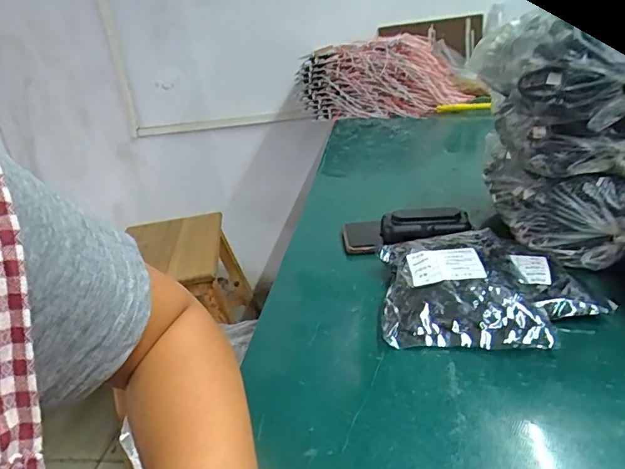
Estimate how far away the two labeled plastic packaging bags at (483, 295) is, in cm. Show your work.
Edges: (380, 310), (617, 309)
Actual size ≈ 23.5 cm
Size in the image = √((617 − 380)² + (310 − 309)²) = 237 px
Focal length ≈ 470 px
Distance from the camera = focal length × actual size / size in the image = 470 × 23.5 / 237 = 46.6 cm
